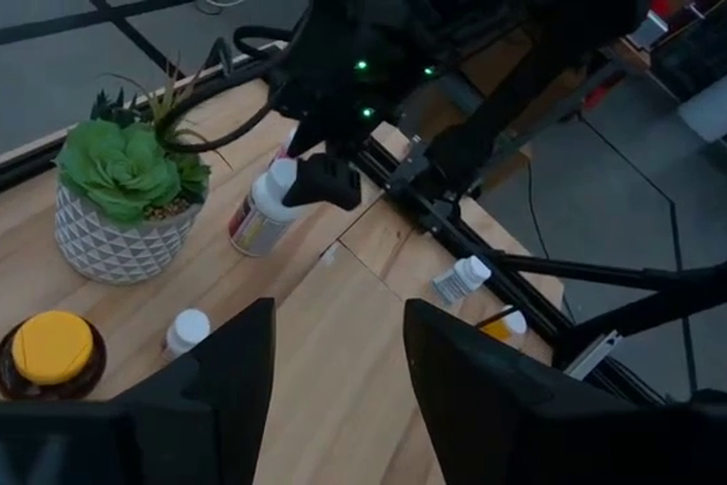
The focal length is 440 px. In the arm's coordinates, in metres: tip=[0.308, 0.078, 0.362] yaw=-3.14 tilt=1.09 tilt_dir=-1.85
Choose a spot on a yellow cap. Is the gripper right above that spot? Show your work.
Yellow cap: pixel (51, 344)
Spot straight below the gripper: below the picture
Offset right in the picture ≈ -0.082 m
Offset up in the picture ≈ 0.075 m
Picture right, in the arm's axes = (cos(yaw), sin(yaw)) = (cos(-3.14), sin(-3.14)) = (-1.000, -0.002)
Picture up, in the arm's axes = (-sin(yaw), cos(yaw)) = (0.002, -1.000)
Move = offset right * picture right + offset up * picture up = -0.082 * (-1.000, -0.002) + 0.075 * (0.002, -1.000) = (0.082, -0.075) m
New position = tip + move = (0.308, 0.078) + (0.082, -0.075) = (0.390, 0.003) m
Distance to move = sqrt(0.082^2 + (-0.075)^2) = 0.111 m
Lined up (within 0.02 m)? 0.111 >= 0.02, so no
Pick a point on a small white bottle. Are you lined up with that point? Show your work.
Small white bottle: pixel (264, 217)
Spot straight below the gripper: below the picture
Offset right in the picture ≈ 0.075 m
Offset up in the picture ≈ 0.288 m
Picture right, in the arm's axes = (cos(yaw), sin(yaw)) = (cos(-3.14), sin(-3.14)) = (-1.000, -0.002)
Picture up, in the arm's axes = (-sin(yaw), cos(yaw)) = (0.002, -1.000)
Move = offset right * picture right + offset up * picture up = 0.075 * (-1.000, -0.002) + 0.288 * (0.002, -1.000) = (-0.074, -0.288) m
New position = tip + move = (0.308, 0.078) + (-0.074, -0.288) = (0.234, -0.210) m
Distance to move = sqrt((-0.074)^2 + (-0.288)^2) = 0.297 m
Lined up (within 0.02 m)? 0.297 >= 0.02, so no
